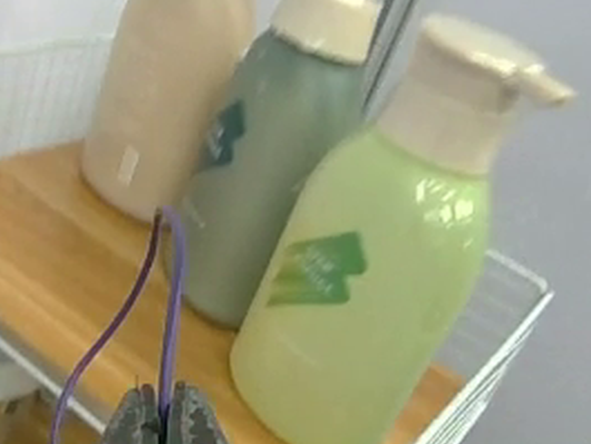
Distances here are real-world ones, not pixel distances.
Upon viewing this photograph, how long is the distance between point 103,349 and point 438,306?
0.492ft

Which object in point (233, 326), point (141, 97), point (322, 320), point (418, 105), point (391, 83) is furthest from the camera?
point (391, 83)

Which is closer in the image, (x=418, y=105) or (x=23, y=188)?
(x=418, y=105)

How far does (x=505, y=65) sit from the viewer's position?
0.316 meters

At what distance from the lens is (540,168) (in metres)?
0.841

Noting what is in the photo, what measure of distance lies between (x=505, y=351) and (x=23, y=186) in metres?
0.272

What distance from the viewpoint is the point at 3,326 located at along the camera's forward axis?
381mm

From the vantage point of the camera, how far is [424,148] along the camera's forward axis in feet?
1.086

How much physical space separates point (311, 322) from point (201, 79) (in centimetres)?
16.0

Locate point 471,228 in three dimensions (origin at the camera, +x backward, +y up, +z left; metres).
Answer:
(-0.341, -0.003, -0.065)

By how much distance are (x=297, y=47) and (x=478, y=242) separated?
11.9 cm

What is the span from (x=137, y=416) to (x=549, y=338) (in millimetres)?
783

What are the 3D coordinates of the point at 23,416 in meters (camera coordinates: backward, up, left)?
(-0.530, -0.123, 0.172)

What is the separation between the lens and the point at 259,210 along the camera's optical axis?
0.409 metres

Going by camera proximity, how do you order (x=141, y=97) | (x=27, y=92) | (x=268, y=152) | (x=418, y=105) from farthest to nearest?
(x=27, y=92) > (x=141, y=97) > (x=268, y=152) > (x=418, y=105)

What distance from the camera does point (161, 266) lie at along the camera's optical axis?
0.465m

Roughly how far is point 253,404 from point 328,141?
0.122 meters

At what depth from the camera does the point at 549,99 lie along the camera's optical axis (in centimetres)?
31.2

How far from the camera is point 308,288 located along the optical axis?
356 millimetres

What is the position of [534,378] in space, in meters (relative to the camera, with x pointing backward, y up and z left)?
(-0.873, -0.153, -0.228)

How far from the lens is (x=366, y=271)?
34.2 centimetres

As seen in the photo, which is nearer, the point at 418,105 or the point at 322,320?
the point at 418,105
